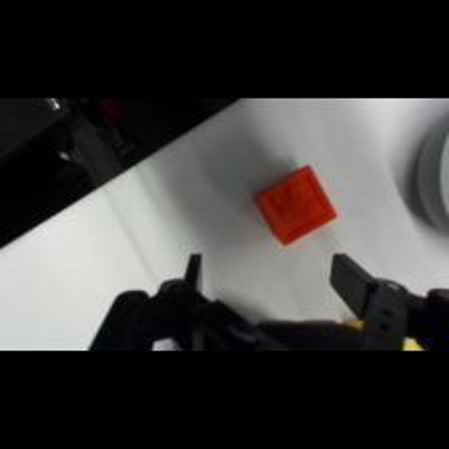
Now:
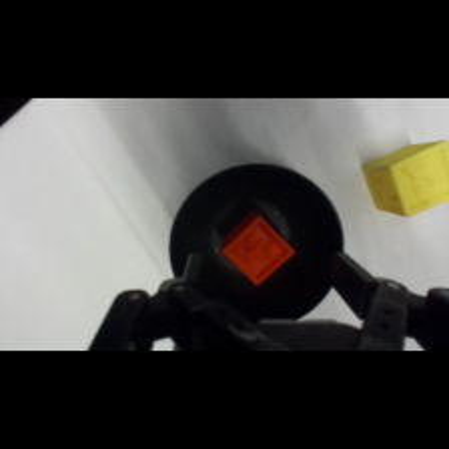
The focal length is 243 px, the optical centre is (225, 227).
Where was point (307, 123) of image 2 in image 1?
[292, 279]
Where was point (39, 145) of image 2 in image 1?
[30, 271]
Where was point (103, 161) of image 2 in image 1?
[90, 292]
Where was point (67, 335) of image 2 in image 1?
out of view
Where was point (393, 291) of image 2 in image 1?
on the gripper
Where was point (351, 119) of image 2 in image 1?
hidden
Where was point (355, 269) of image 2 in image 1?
on the gripper
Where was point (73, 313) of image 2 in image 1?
out of view
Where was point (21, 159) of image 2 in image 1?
[10, 282]
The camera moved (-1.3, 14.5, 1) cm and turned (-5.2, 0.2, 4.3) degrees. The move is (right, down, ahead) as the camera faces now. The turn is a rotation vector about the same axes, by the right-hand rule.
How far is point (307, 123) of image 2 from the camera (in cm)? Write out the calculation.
Match in image 1: (292, 279)
Lens distortion: small
Corrected for the turn = (292, 279) rotated by (5.2, -0.2, -4.3) degrees = (293, 251)
Parallax in y = 251 - 123 = 128 px
Pixels from centre = 251 - 227 = 24 px
Depth = (focal length * move down - pixels from centre * move ahead) / parallax = (243 * 14.5 - 24 * 1) / 128 = (3523.5 - 24) / 128 = 3499.5 / 128 = 27.3 cm
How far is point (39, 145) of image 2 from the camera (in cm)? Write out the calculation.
Match in image 1: (30, 271)
Lens distortion: small
Corrected for the turn = (30, 271) rotated by (5.2, -0.2, -4.3) degrees = (34, 263)
Parallax in y = 263 - 145 = 118 px
Pixels from centre = 263 - 227 = 36 px
Depth = (focal length * move down - pixels from centre * move ahead) / parallax = (243 * 14.5 - 36 * 1) / 118 = (3523.5 - 36) / 118 = 3487.5 / 118 = 29.6 cm
